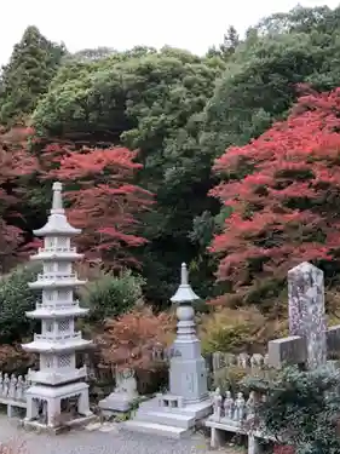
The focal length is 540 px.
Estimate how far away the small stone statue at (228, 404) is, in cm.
700.4
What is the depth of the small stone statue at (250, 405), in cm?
674.4
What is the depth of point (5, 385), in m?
9.070
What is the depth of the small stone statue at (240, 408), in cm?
690.2
